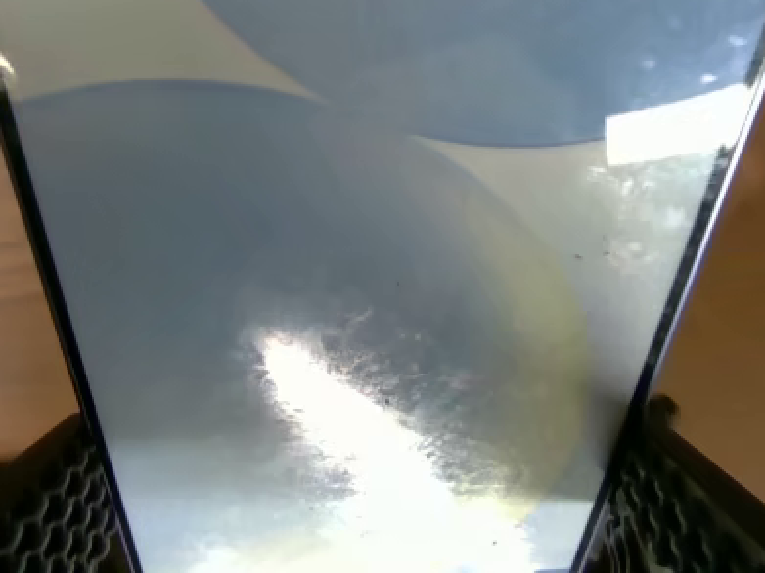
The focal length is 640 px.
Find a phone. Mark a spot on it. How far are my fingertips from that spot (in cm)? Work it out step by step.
Where the fingertips would meet: at (332, 450), depth ≈ 9.5 cm
Phone: at (372, 108), depth ≈ 6.2 cm
Forward = object depth - fingertip depth = 6.2 - 9.5 = -3.3 cm
Right of the fingertips ≈ 0.4 cm
Down from the fingertips ≈ -4.5 cm
Straight-line distance = √(forward² + right² + down²) = √((-3.3)² + 0.4² + (-4.5)²) = 5.6 cm
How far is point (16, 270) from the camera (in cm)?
30.8
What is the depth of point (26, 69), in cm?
6.0
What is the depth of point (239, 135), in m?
0.064
